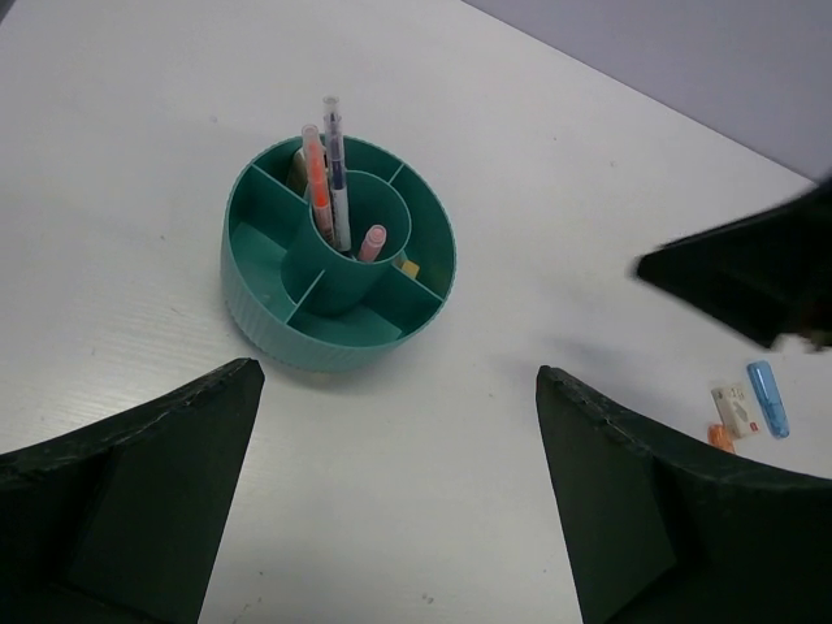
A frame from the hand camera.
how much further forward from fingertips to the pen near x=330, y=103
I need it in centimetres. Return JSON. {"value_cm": 16.2}
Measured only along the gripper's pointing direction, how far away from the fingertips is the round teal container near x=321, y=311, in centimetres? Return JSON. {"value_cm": 14.5}
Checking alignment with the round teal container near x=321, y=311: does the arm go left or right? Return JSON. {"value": "left"}
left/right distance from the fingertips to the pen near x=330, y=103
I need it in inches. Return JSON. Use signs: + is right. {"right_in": -1.5}
